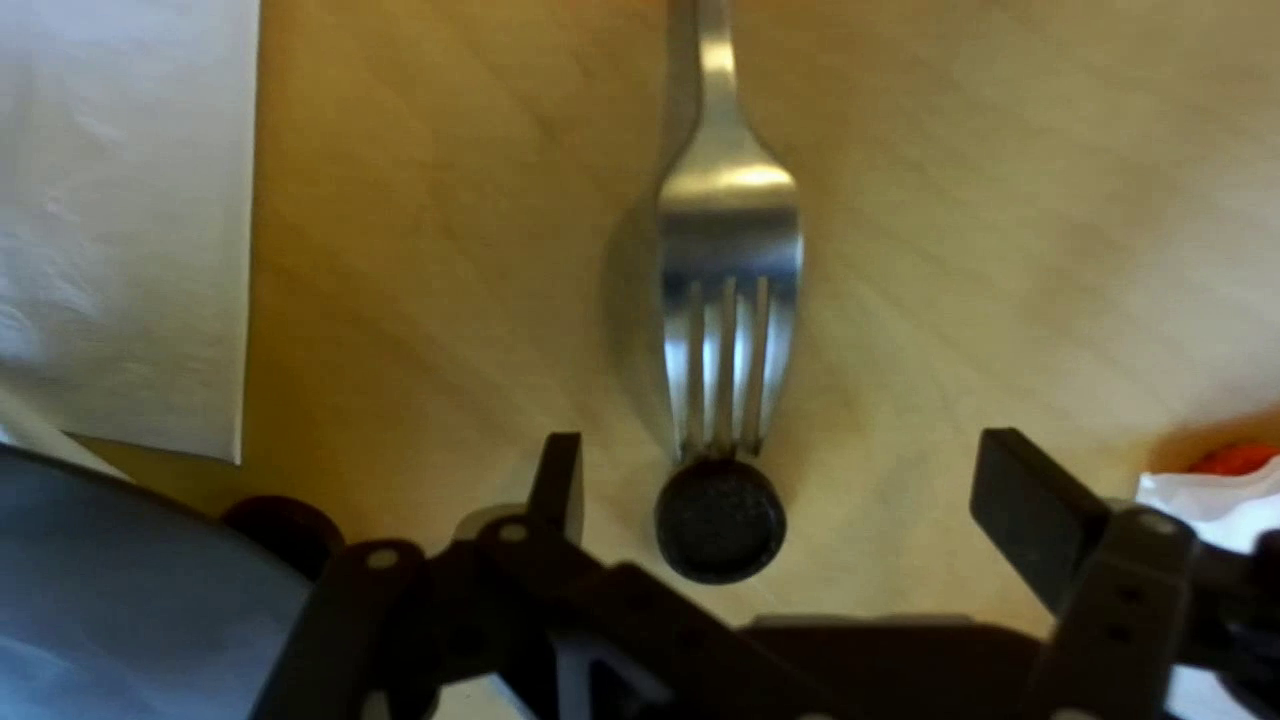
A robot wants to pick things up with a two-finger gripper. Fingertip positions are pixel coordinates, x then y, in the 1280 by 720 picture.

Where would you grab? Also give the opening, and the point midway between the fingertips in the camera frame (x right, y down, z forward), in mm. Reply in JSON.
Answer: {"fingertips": [[613, 542], [826, 496]], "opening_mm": 51, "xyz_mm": [17, 37, 174]}

